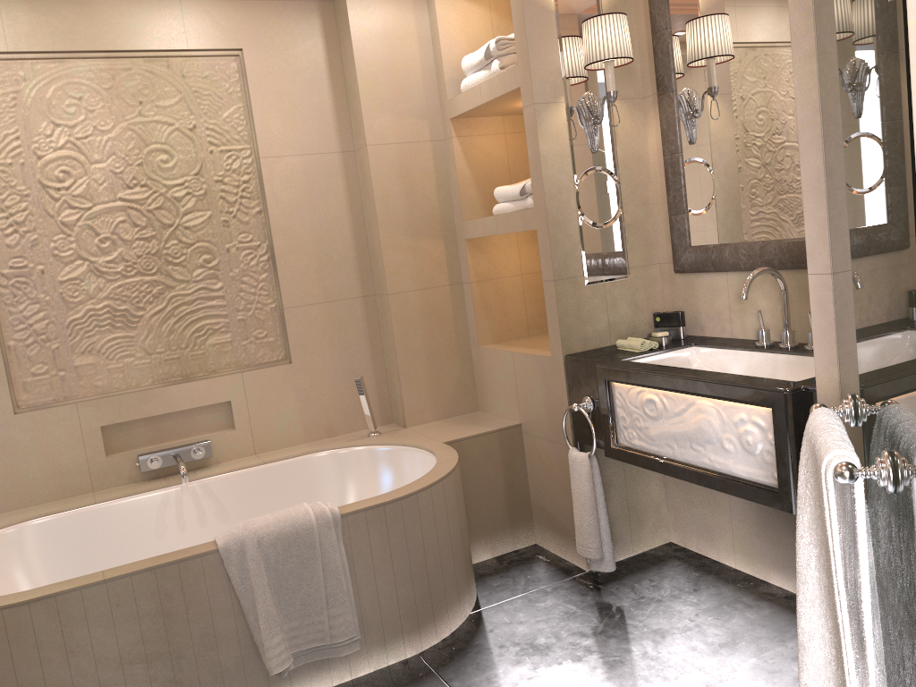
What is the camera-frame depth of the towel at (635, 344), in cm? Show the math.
Edges: (615, 342), (659, 347)
True size parallel to the image plane ≈ 15.8 cm
Size in pixels = √((659 - 615)² + (347 - 342)²) = 44 px
Focal length ≈ 790 px
Depth = focal length × true size / size in pixels = 790 × 15.8 / 44 = 283.7 cm
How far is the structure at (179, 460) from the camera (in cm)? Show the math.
Edges: (140, 470), (212, 454)
True size parallel to the image plane ≈ 29.2 cm
Size in pixels = √((212 - 140)² + (470 - 454)²) = 74 px
Depth = focal length × true size / size in pixels = 790 × 29.2 / 74 = 311.7 cm
